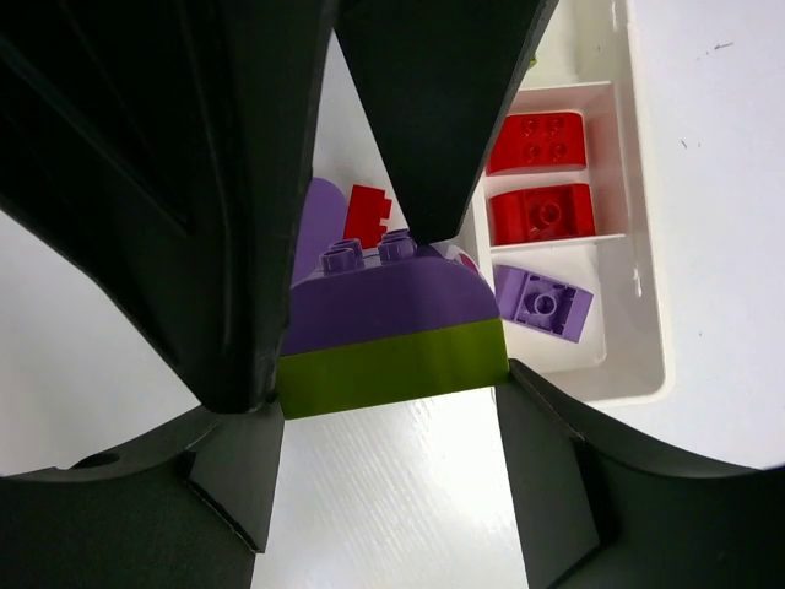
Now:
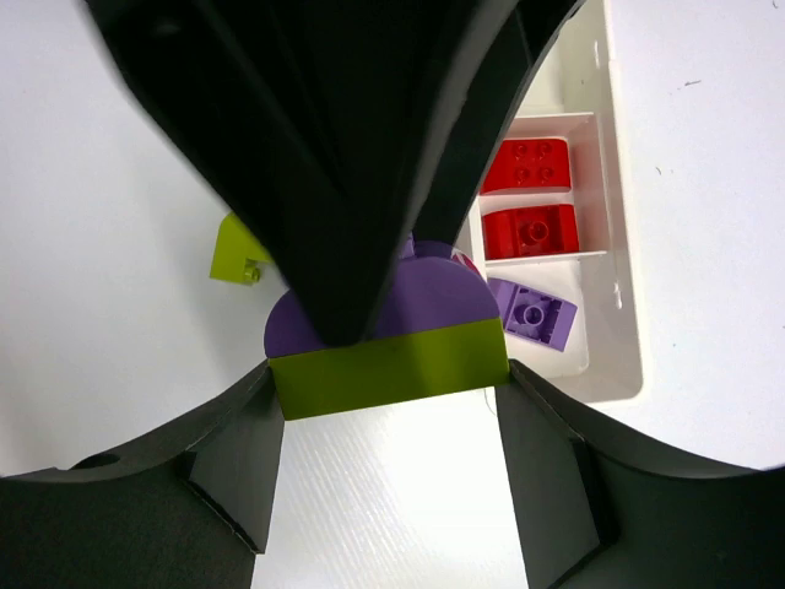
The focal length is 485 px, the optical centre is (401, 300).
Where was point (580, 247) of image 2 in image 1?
[597, 230]
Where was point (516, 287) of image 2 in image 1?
[527, 275]
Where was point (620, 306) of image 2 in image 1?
[639, 293]
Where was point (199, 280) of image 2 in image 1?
hidden
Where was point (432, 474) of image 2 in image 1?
[439, 472]
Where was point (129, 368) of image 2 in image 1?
[123, 365]
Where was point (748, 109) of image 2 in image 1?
out of view
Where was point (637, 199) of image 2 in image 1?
[659, 176]
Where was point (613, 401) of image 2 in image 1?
[633, 394]
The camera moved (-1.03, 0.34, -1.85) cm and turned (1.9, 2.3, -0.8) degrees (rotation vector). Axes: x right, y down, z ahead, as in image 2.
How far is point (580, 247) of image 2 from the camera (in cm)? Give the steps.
In image 1: (597, 230)
Lens distortion: small
With the camera's turn undone = (597, 230) rotated by (-1.9, -2.3, 0.8) degrees = (575, 250)
Shift in x = 575 - 580 = -5 px, too small to triangulate
Depth by eye ≈ 32.5 cm
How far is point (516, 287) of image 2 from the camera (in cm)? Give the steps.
In image 1: (527, 275)
Lens distortion: small
With the camera's turn undone = (527, 275) rotated by (-1.9, -2.3, 0.8) degrees = (507, 293)
Shift in x = 507 - 516 = -9 px, too small to triangulate
Depth by eye ≈ 30.2 cm
